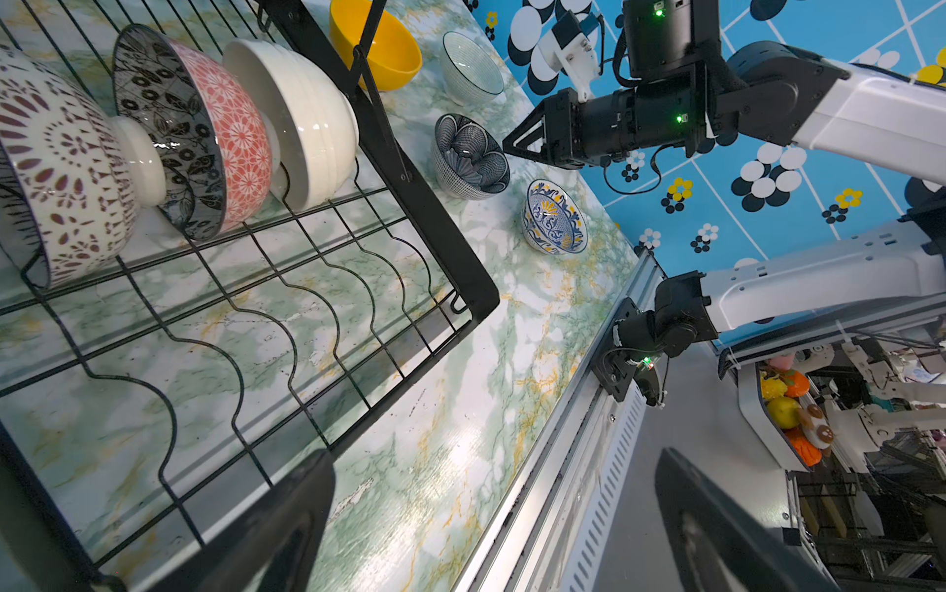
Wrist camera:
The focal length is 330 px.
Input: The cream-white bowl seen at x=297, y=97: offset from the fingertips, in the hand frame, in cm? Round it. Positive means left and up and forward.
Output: [+13, +9, +19]
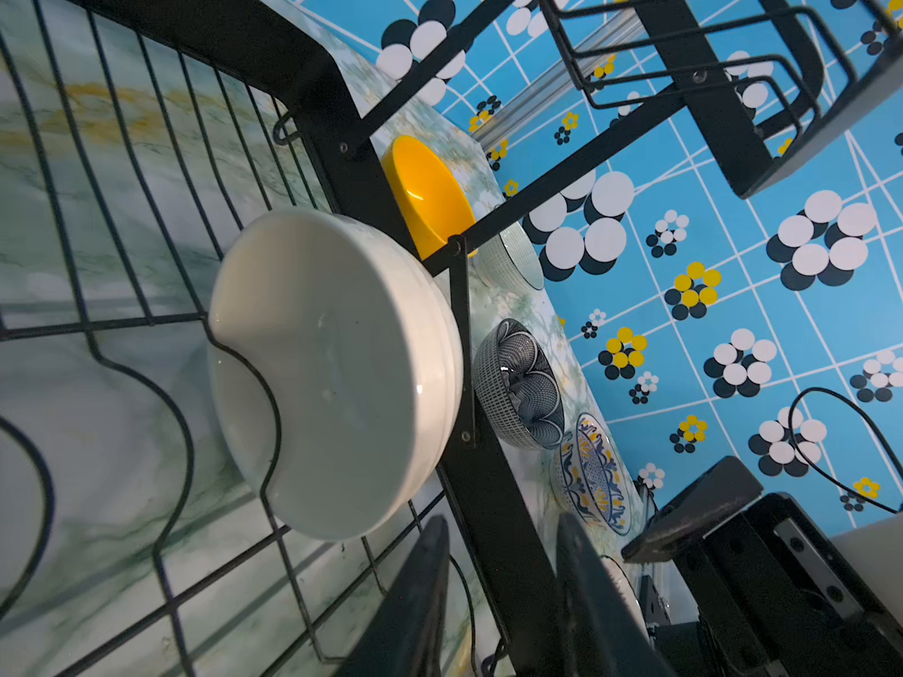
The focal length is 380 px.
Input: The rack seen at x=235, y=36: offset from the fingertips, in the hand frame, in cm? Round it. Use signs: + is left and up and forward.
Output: [+15, +13, +21]
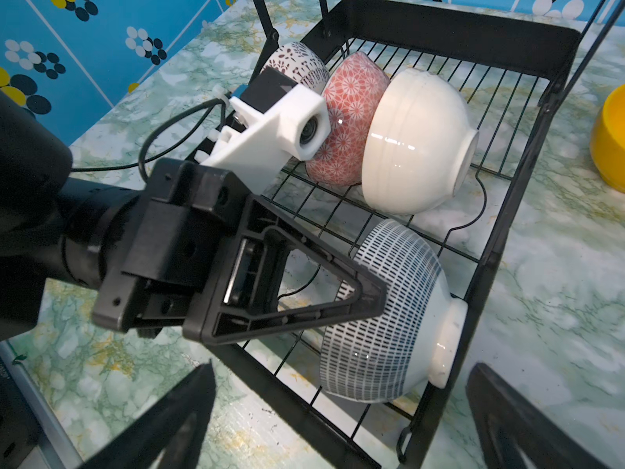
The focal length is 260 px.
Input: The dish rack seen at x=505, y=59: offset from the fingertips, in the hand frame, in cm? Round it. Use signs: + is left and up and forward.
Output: [-20, +12, +30]
